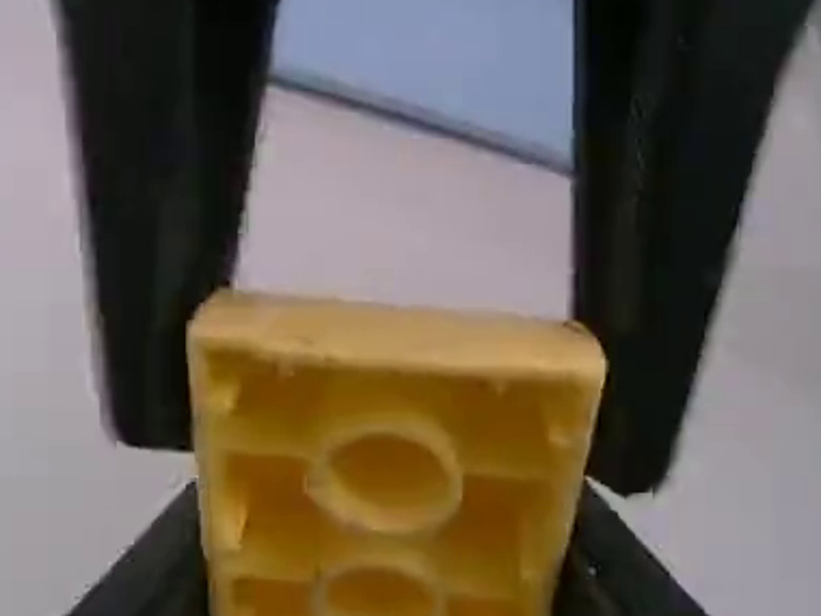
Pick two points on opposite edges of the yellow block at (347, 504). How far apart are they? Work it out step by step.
True size ≈ 3.2 cm
Endpoints: (199, 504), (577, 504)
Size in pixels = 577 - 199 = 378 px
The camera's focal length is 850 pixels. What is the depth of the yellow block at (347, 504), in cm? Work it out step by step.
Depth = focal length × true size / size in pixels = 850 × 3.2 / 378 = 7.2 cm
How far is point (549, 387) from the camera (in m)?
0.064
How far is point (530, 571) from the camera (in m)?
0.073
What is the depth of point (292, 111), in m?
0.509
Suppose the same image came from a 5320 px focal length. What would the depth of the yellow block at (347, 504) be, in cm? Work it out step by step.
Depth = focal length × true size / size in pixels = 5320 × 3.2 / 378 = 45.0 cm
